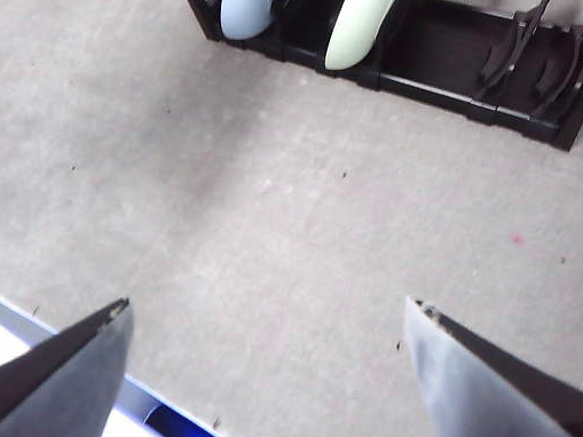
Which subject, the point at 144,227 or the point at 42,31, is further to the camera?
the point at 42,31

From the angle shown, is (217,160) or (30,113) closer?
(217,160)

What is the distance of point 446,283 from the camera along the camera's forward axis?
1.431 ft

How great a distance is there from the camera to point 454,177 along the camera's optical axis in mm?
471

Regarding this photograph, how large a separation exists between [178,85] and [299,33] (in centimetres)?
14.8

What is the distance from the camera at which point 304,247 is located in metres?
0.47

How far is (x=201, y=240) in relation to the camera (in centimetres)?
49.9

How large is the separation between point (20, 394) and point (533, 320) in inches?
16.02

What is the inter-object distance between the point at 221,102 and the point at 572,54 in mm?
340

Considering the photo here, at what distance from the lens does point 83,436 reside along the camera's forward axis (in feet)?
0.33

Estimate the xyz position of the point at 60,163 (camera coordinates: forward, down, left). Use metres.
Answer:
(0.572, -0.062, 0.258)

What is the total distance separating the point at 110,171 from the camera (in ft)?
1.81

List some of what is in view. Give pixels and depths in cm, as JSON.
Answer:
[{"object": "rack", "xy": [452, 53], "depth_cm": 51.2}]

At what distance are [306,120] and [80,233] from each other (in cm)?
26.0

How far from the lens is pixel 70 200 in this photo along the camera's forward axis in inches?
21.59

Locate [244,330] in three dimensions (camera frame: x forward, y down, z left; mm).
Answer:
(457, 99, 42)

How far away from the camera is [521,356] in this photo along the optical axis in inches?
15.89

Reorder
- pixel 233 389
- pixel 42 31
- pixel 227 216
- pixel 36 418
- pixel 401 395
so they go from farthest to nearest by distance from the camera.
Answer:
pixel 42 31 > pixel 227 216 > pixel 233 389 > pixel 401 395 > pixel 36 418
